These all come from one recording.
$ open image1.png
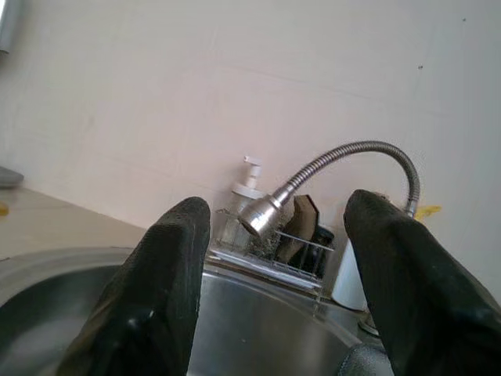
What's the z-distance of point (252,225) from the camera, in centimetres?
33.2 centimeters
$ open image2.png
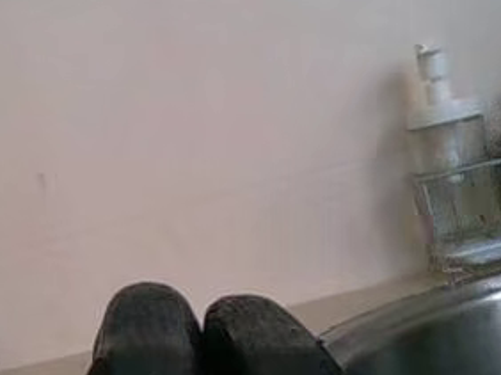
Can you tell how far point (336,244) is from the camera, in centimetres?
64.6 centimeters
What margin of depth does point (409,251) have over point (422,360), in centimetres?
13.7 centimeters
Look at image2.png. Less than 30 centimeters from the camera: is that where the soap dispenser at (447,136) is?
nope
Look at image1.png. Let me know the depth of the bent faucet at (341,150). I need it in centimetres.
39.2 centimeters
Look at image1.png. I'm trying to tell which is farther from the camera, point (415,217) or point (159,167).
point (159,167)
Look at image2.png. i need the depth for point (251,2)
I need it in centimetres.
64.5 centimeters
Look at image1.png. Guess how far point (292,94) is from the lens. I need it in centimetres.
58.9 centimeters
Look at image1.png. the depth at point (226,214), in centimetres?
55.0 centimeters
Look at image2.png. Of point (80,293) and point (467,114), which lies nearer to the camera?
point (467,114)
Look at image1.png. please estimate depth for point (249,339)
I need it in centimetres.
44.8 centimeters
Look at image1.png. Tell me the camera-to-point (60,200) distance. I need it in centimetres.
66.7 centimeters
